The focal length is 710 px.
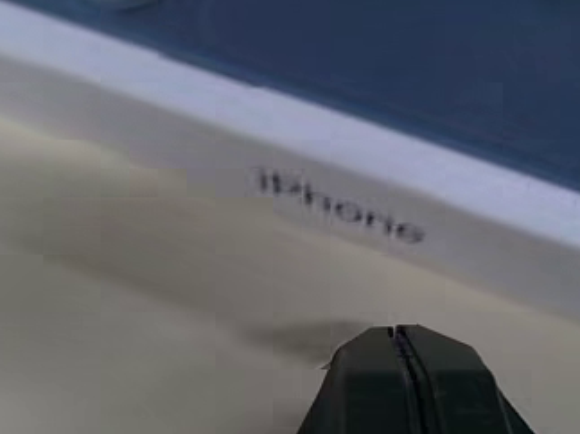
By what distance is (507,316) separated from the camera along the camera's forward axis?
10.3 centimetres

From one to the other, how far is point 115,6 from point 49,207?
32mm

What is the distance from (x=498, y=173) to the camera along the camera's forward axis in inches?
3.50

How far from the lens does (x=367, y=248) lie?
108mm

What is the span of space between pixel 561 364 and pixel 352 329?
3.1 centimetres

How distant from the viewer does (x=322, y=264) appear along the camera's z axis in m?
0.107

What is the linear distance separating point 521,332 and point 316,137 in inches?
1.64

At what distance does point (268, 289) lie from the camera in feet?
0.348

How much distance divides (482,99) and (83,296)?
64 millimetres

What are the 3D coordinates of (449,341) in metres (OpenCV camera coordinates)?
(0.018, 0.014, 0.080)

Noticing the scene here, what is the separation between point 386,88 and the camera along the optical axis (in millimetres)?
94

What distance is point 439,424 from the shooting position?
2.62 inches

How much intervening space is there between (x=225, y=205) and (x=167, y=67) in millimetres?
24

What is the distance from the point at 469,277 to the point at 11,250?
0.227ft

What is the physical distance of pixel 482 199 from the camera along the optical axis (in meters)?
0.088

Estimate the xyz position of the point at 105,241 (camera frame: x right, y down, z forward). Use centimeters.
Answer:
(-2.8, 0.4, 11.0)

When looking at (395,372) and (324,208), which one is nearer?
(395,372)

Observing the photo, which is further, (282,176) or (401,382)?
(282,176)

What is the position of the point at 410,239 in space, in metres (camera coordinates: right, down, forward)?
(0.017, 0.003, 0.101)

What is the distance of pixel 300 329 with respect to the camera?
10.3 cm

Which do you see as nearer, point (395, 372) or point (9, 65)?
point (395, 372)
